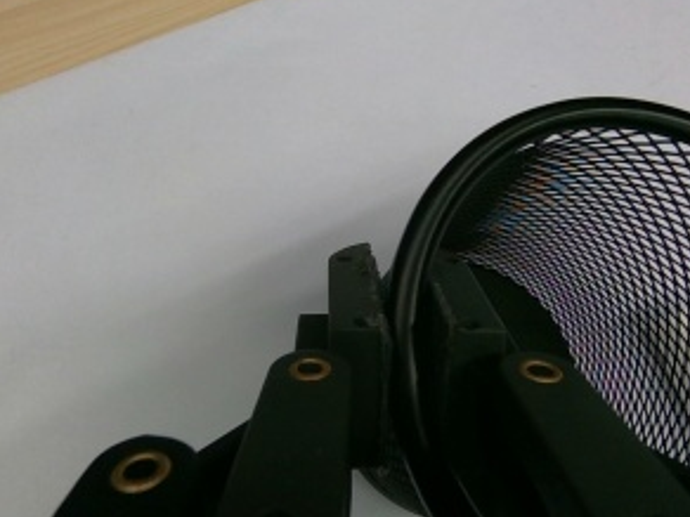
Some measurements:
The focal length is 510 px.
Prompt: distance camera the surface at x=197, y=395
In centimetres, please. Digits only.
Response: 18.5

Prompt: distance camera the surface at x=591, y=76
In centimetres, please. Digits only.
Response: 23.8

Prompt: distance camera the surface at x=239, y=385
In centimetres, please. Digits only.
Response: 18.6

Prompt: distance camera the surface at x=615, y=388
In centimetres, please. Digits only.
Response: 18.6

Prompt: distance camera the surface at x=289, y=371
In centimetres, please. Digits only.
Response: 7.3

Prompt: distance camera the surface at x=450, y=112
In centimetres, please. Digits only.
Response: 22.9

